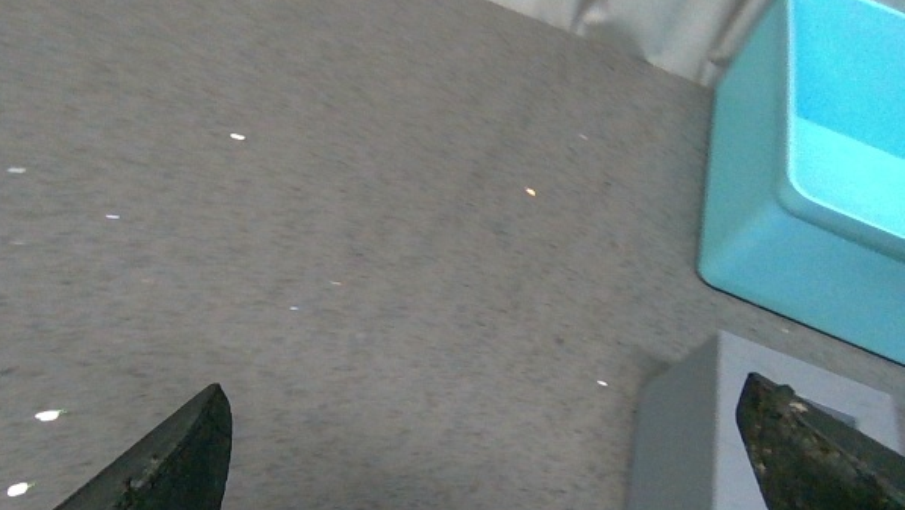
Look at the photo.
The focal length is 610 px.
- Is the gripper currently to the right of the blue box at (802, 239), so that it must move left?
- No
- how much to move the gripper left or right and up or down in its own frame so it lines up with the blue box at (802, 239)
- Right by 8.2 in, down by 3.1 in
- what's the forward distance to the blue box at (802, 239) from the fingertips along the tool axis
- 9.0 in
